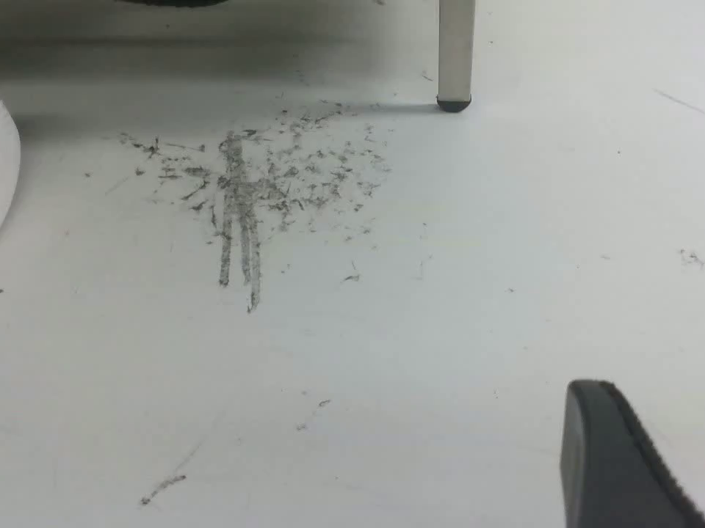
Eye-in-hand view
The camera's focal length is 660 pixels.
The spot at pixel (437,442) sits 25.0 centimetres from the camera.
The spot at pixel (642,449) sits 9.5 centimetres from the camera.
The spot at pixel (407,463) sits 24.5 centimetres from the camera.
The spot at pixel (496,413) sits 25.6 centimetres from the camera.
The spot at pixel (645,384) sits 25.7 centimetres from the camera.
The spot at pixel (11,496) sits 25.1 centimetres from the camera.
